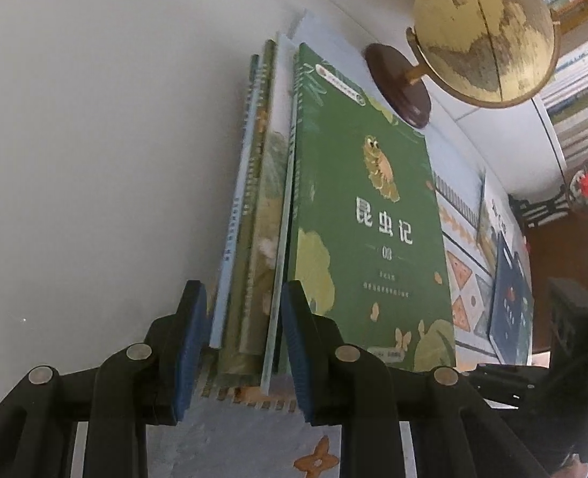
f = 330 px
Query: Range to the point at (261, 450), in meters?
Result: Around 0.176 m.
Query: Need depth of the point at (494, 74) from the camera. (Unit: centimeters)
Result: Somewhere near 27.5 cm.
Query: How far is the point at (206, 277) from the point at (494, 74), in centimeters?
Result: Close to 34.5 cm.
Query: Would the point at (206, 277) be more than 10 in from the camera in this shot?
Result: nope
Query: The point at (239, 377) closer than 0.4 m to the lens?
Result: yep
